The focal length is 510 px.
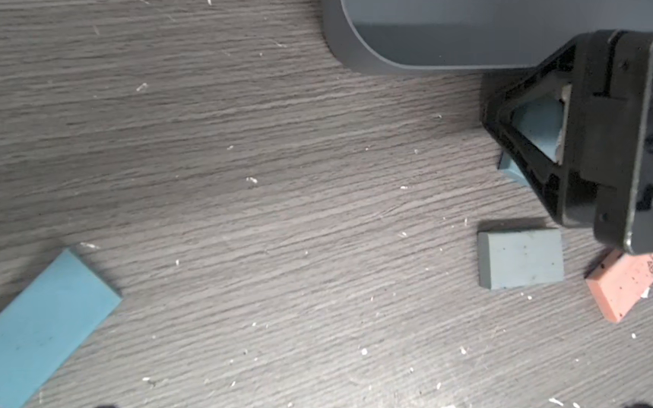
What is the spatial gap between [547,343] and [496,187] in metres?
0.079

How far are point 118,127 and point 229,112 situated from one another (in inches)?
1.62

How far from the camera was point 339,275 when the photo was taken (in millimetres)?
222

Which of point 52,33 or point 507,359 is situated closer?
point 52,33

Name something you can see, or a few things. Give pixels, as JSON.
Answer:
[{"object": "light blue eraser", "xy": [540, 121]}]

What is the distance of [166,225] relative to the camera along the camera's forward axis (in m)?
0.200

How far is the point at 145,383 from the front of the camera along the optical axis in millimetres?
197

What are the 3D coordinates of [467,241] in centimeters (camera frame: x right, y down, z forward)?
(6.9, 1.6, 24.4)

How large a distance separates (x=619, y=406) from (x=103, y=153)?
28.0 centimetres

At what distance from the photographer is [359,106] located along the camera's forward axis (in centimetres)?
22.7

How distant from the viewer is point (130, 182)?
0.196m

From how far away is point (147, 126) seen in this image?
198mm

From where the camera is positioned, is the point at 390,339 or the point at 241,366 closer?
the point at 241,366

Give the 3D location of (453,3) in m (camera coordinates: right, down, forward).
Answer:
(0.064, -0.094, 0.242)

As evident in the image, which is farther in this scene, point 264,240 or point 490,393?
point 490,393

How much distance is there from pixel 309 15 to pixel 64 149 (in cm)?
10.9

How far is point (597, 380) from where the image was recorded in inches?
10.61

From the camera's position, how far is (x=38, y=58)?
7.32 inches
